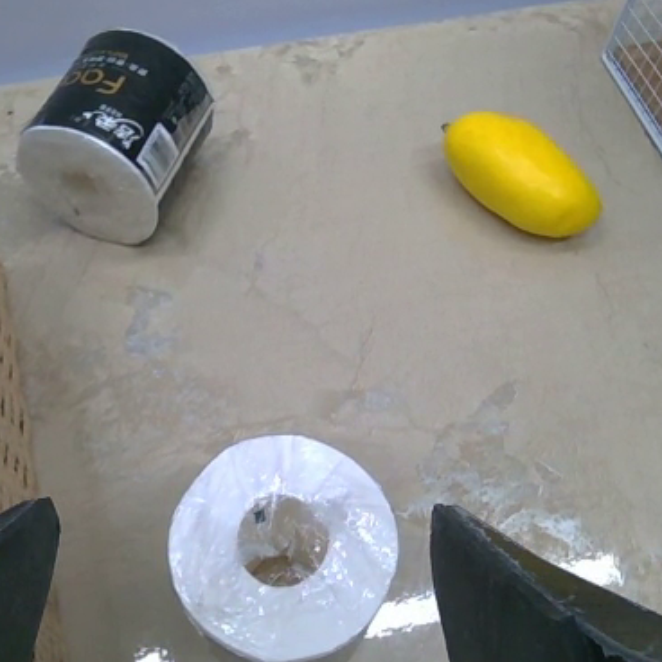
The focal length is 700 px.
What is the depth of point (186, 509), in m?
0.31
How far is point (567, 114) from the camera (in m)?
0.56
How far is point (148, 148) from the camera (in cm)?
43.9
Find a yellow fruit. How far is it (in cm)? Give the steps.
Location: (513, 169)
Edges: (461, 117), (577, 232)
Size in the image = √((577 - 461)² + (232 - 117)²) = 163 px
Physical size ≈ 11.5 cm
Distance = focal length · physical size / size in the image = 700 · 11.5 / 163 = 49.4 cm
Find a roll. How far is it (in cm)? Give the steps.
Location: (281, 535)
Edges: (181, 499), (374, 612)
Size in the image = √((374 - 181)² + (612 - 499)²) = 224 px
Physical size ≈ 9.5 cm
Distance = focal length · physical size / size in the image = 700 · 9.5 / 224 = 29.7 cm
